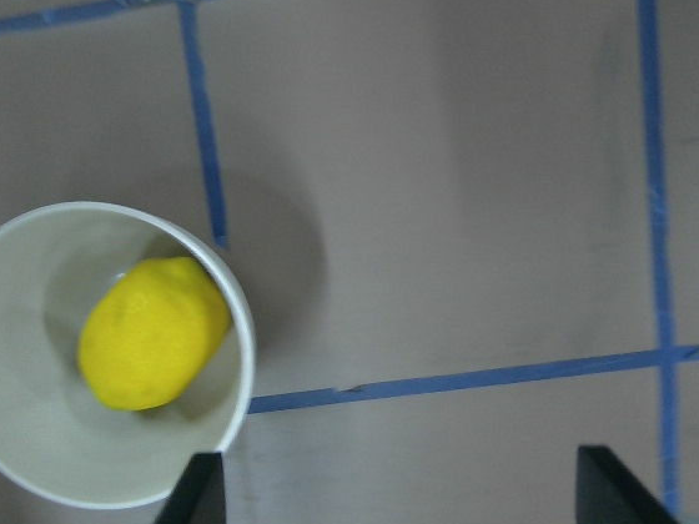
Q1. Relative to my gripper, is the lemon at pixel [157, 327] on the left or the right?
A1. left

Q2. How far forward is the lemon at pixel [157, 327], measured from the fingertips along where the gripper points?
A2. 0.134 m

